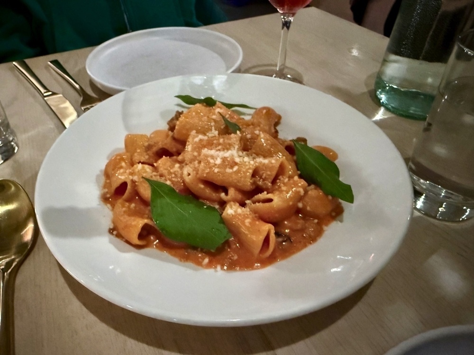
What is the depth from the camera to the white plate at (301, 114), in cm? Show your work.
Edges: (35, 199), (413, 199)
Physical size across the view ≈ 23.0 cm
Apparent size = 413 − 35 = 378 px
Focal length ≈ 400 px
Depth = focal length × physical size ÷ apparent size = 400 × 23.0 ÷ 378 = 24.3 cm
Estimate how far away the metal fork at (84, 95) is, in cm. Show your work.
Edges: (56, 59), (91, 107)
Physical size across the view ≈ 6.3 cm
Apparent size = √((91 − 56)² + (107 − 59)²) = 59 px
Depth = focal length × physical size ÷ apparent size = 400 × 6.3 ÷ 59 = 42.7 cm
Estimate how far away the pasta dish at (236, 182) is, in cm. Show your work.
Edges: (101, 197), (338, 199)
Physical size across the view ≈ 16.8 cm
Apparent size = √((338 − 101)² + (199 − 197)²) = 237 px
Depth = focal length × physical size ÷ apparent size = 400 × 16.8 ÷ 237 = 28.4 cm
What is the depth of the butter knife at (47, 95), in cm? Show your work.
Edges: (21, 60), (72, 122)
Physical size across the view ≈ 8.2 cm
Apparent size = √((72 − 21)² + (122 − 60)²) = 80 px
Depth = focal length × physical size ÷ apparent size = 400 × 8.2 ÷ 80 = 41.0 cm
